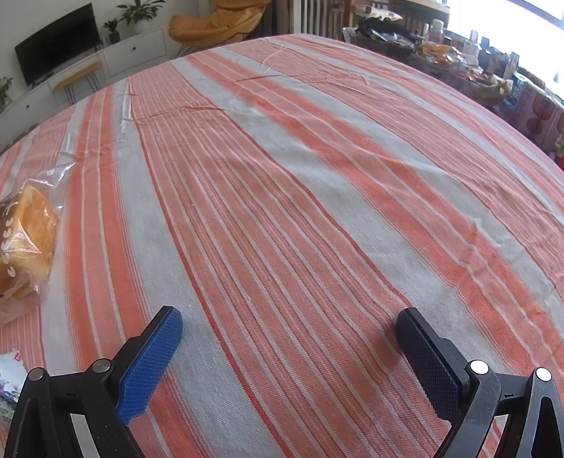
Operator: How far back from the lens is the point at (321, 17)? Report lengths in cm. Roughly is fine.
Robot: 149 centimetres.
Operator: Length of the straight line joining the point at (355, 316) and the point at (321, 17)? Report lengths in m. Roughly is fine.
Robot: Straight line: 2.14 metres.
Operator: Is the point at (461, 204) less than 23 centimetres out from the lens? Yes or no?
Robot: yes
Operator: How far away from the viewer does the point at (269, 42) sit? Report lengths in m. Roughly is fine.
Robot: It's roughly 0.42 metres from the lens.
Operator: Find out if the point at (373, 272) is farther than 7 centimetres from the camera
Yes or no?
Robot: yes
